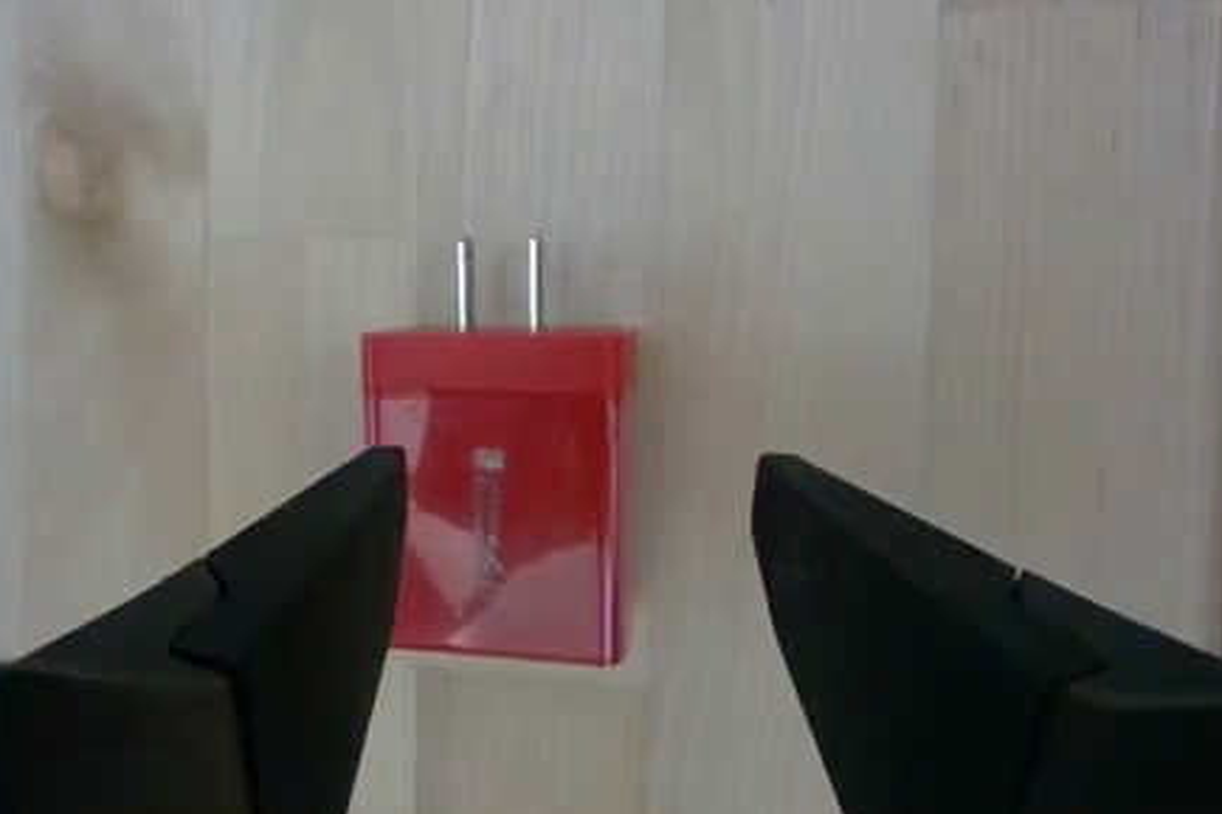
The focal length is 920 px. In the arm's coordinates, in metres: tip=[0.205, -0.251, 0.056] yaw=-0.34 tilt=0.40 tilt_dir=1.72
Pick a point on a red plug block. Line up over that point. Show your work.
Red plug block: at (499, 491)
Where the gripper would land: (602, 449)
Error right in the picture ≈ -0.018 m
Error up in the picture ≈ -0.007 m
Picture right, in the arm's axes = (cos(yaw), sin(yaw)) = (cos(-0.34), sin(-0.34)) = (0.943, -0.333)
Picture up, in the arm's axes = (-sin(yaw), cos(yaw)) = (0.333, 0.943)
Move = error right × picture right + error up × picture up = -0.018 × (0.943, -0.333) + (-0.007) × (0.333, 0.943) = (-0.019, -0.001) m
New position = tip + move = (0.205, -0.251) + (-0.019, -0.001) = (0.186, -0.252) m
Length of the move = √((-0.019)² + (-0.001)²) = 0.019 m
Lined up before the move (within 0.02 m)? 0.019 < 0.02, so yes
